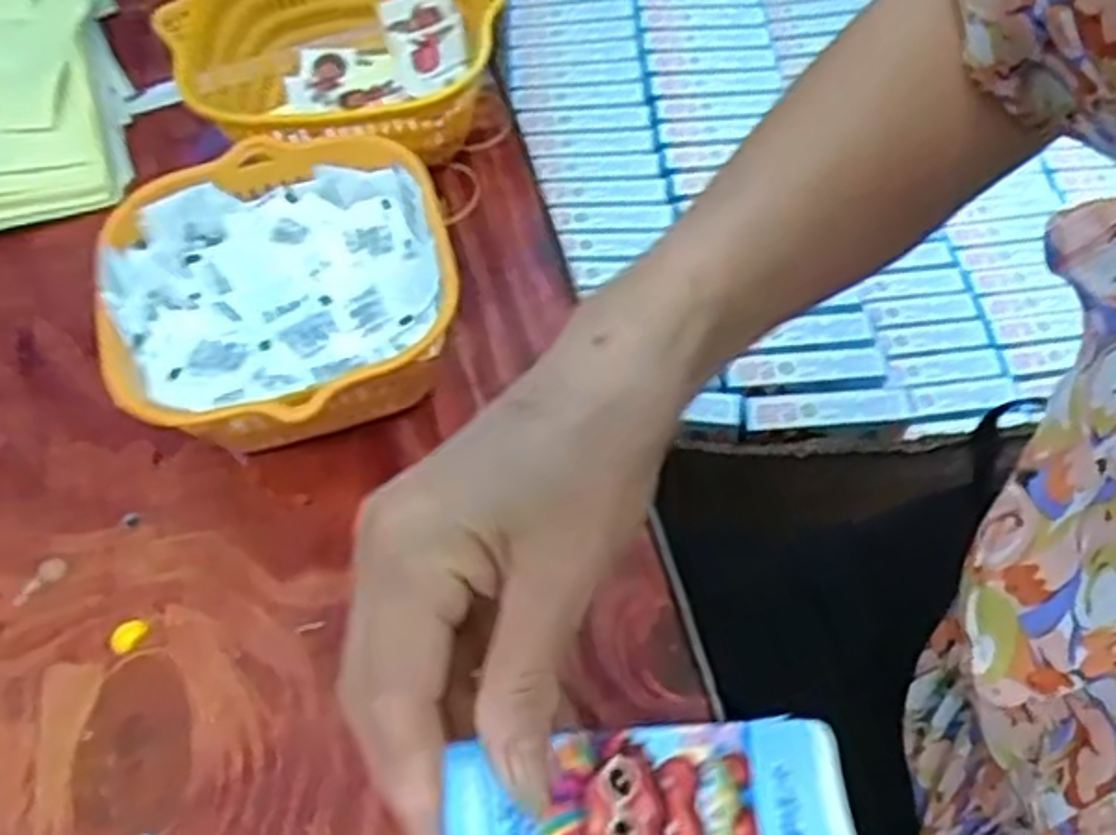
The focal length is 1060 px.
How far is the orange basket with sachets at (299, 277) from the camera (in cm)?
44.8
